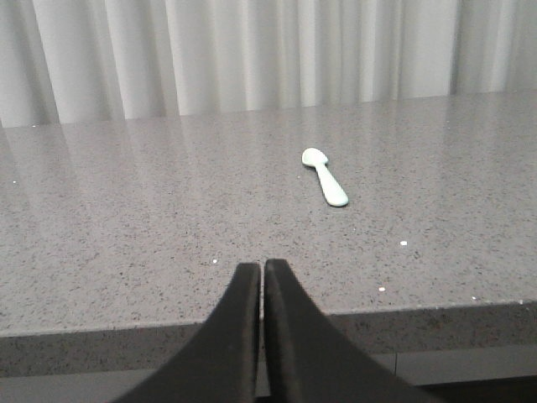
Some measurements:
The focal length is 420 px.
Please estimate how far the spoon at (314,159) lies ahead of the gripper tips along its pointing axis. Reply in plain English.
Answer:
About 16.3 in along the axis.
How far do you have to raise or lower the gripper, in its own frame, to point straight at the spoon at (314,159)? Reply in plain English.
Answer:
You'd move 3.8 in down.
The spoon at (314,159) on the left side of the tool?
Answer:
No.
